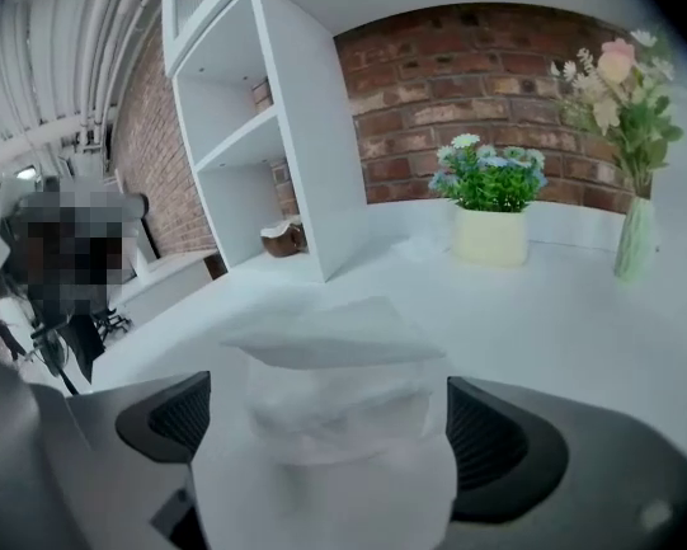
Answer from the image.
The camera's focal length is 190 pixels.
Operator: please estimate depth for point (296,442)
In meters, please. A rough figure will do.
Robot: around 0.10 m
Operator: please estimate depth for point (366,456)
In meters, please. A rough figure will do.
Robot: around 0.09 m
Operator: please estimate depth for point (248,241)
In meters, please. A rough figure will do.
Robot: around 0.45 m
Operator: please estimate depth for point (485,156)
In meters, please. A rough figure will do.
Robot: around 0.20 m
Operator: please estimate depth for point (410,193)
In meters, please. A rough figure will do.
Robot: around 0.46 m
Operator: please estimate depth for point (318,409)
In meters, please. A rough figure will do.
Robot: around 0.12 m
